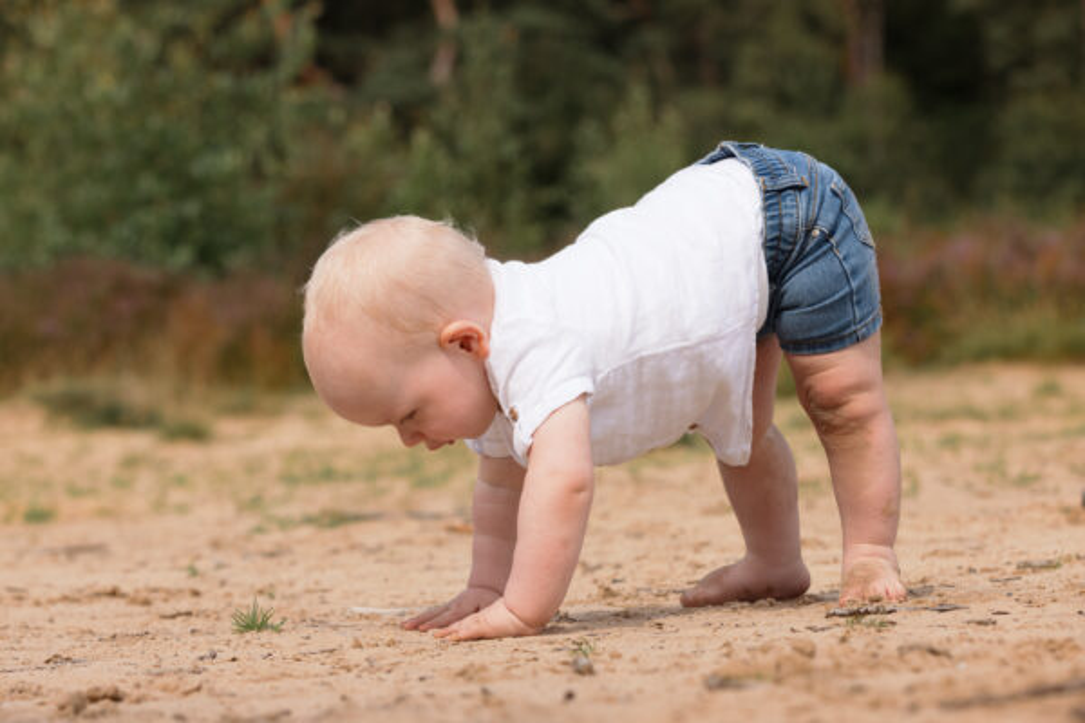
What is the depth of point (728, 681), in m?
3.891
